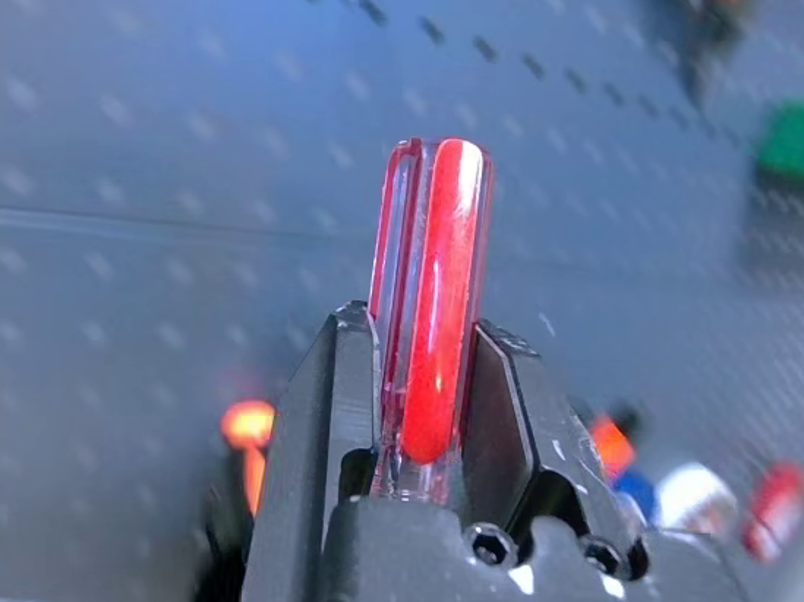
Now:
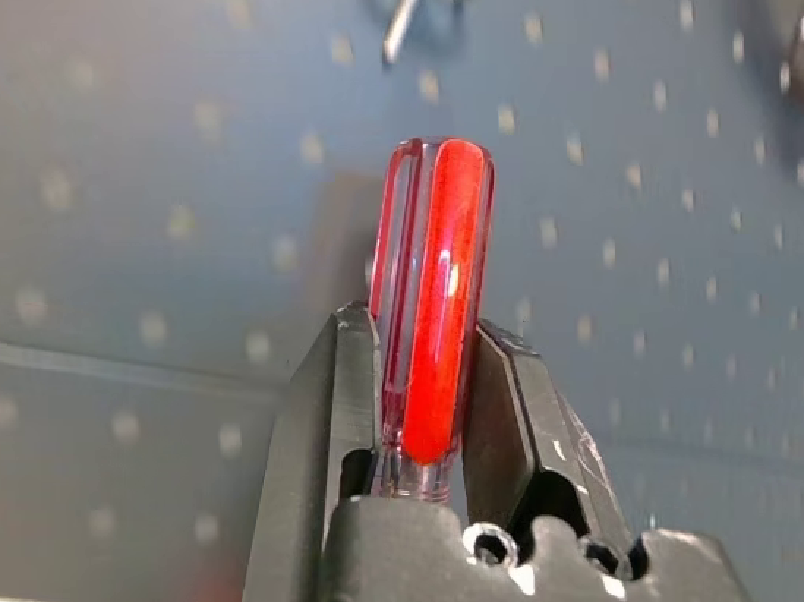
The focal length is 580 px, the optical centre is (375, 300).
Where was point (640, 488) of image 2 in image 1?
[544, 301]
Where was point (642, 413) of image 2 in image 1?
[544, 248]
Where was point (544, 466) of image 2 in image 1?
on the gripper
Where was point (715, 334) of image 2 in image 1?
[599, 185]
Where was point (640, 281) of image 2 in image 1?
[541, 149]
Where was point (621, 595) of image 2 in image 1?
on the gripper
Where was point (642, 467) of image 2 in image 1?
[545, 287]
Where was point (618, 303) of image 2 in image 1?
[525, 167]
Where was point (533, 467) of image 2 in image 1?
on the gripper
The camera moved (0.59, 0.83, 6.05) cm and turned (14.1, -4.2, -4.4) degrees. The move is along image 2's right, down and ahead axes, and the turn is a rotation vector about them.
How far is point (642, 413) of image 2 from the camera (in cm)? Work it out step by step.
Same point in image 1: (544, 248)
Lens distortion: small
With the camera's turn undone = (544, 248) rotated by (-14.1, 4.2, 4.4) degrees = (592, 407)
Shift in x = 592 − 642 = -50 px
Pixels from centre = 592 − 375 = 217 px
Depth = (focal length × move right − pixels from centre × move ahead) ÷ shift = (580 × 0.59 − 217 × 6.05) ÷ (-50) = (342.2 − 1312.85) ÷ (-50) = -970.65 ÷ (-50) = 19.4 cm
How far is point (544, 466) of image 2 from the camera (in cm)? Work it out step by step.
Same point in image 1: it moves with the camera, so can't triangulate
Depth by eye ≈ 7.9 cm
